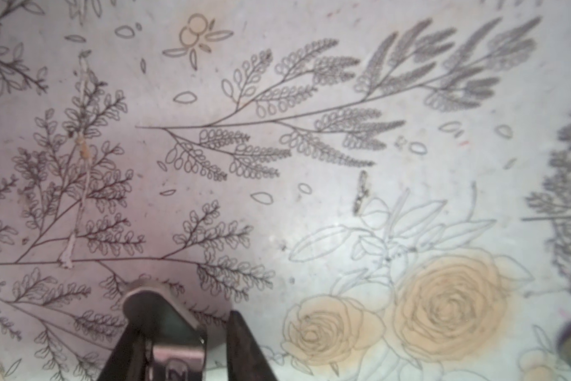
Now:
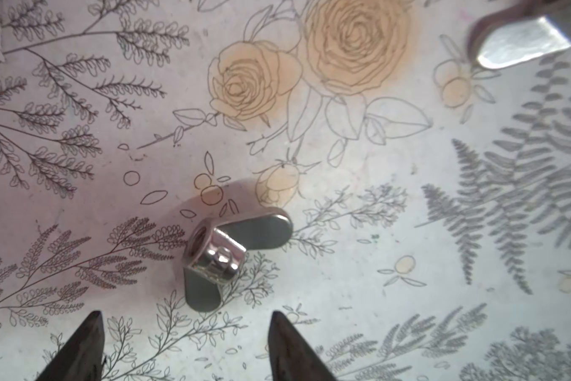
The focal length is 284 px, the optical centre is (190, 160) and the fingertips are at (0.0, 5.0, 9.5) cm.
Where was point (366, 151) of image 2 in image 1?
out of view
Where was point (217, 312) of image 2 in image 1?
out of view
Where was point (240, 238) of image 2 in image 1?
out of view
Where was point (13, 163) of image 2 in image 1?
[58, 361]
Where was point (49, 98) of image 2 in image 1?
[112, 310]
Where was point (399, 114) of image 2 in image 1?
out of view
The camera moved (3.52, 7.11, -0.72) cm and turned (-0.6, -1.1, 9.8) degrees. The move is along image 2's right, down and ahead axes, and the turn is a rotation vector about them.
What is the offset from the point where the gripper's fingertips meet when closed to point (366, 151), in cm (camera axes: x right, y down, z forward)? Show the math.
Match in image 1: out of view, so can't triangulate
Depth: about 10.8 cm
Right of the camera = (x - centre x) * depth / focal length = (366 - 190) * 10.8 / 284 = 6.7 cm
Down from the camera = (y - centre y) * depth / focal length = (151 - 160) * 10.8 / 284 = -0.3 cm
Offset = (right, down, depth) - fingertips = (6.7, -0.3, 10.8) - (0.0, 5.0, 9.5) = (6.7, -5.3, 1.3) cm
Between the fingers? no
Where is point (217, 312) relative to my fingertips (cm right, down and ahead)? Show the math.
Match in image 1: out of view, so can't triangulate
Depth: about 12.2 cm
Right of the camera: about 1.1 cm
Down from the camera: about 6.1 cm
Offset = (right, down, depth) - fingertips = (1.1, 6.1, 12.2) - (0.0, 5.0, 9.5) = (1.1, 1.1, 2.7) cm
Between the fingers? no
